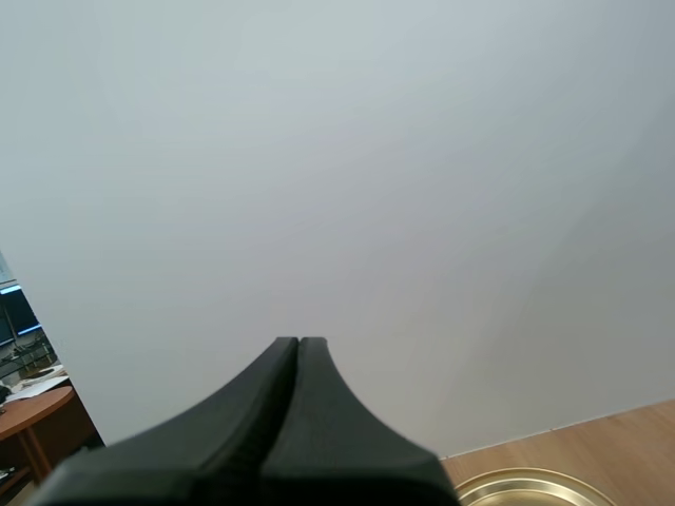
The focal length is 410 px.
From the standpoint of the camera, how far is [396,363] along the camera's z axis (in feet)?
1.719

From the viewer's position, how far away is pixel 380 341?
1.706 ft

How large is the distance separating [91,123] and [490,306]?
1.724 ft

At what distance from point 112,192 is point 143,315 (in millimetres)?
161

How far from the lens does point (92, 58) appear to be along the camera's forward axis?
18.18 inches

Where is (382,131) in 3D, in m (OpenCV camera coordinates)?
(0.043, -0.138, 0.469)

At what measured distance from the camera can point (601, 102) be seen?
45.2 cm

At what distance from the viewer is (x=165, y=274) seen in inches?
20.39

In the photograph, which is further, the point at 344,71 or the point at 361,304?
the point at 361,304

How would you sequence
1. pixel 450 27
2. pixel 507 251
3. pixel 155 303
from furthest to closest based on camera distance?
pixel 155 303 → pixel 507 251 → pixel 450 27

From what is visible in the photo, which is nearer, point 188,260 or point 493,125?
point 493,125

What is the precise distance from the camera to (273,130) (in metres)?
0.473

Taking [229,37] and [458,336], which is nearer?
[229,37]

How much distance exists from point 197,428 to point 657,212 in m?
0.562

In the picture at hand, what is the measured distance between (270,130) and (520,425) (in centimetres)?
48.4

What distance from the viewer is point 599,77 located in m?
0.448

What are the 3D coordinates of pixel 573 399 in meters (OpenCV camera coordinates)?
(0.289, 0.186, 0.515)

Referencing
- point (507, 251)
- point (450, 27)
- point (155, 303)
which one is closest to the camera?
point (450, 27)

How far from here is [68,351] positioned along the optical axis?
54.7 cm

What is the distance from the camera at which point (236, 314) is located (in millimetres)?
526

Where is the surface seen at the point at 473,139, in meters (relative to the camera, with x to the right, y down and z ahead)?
(0.146, -0.129, 0.468)

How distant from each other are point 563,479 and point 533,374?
0.169 metres

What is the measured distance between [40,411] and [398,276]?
4.981 ft
